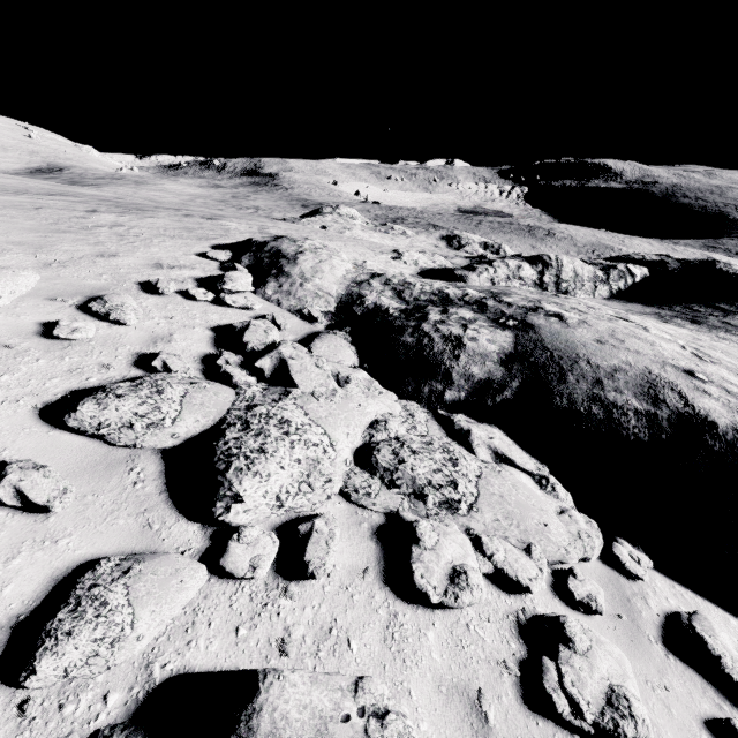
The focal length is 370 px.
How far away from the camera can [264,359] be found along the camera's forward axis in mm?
5832

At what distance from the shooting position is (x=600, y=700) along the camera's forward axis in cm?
327

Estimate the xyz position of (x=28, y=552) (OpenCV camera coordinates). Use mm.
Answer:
(-2695, 1454, 2918)

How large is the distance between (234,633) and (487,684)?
2.22 m

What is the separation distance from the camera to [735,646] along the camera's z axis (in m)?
4.46

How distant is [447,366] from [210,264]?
713cm

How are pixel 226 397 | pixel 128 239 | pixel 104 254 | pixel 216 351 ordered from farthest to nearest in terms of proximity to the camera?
pixel 128 239 > pixel 104 254 > pixel 216 351 > pixel 226 397

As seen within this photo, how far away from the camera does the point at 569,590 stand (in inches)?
172

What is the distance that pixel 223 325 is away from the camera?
23.6 feet

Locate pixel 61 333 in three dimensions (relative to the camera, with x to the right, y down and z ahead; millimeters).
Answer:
(-4346, -497, 5219)

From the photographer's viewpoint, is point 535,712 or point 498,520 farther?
point 498,520

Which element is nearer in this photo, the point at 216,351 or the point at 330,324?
the point at 216,351

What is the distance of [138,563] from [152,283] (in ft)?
20.3

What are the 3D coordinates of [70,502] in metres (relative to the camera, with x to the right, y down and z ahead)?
(-2.60, 1.16, 3.22)

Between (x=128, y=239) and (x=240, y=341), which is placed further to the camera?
(x=128, y=239)

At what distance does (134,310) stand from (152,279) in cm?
155

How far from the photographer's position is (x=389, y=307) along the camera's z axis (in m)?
9.09

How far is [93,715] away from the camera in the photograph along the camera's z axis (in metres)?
2.30

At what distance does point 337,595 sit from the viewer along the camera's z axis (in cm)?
344

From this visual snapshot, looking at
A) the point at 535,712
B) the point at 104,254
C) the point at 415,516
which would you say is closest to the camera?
the point at 535,712

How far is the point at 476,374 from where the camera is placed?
6910 mm

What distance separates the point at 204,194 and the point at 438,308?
8788 cm

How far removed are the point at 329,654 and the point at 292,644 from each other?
12.7 inches
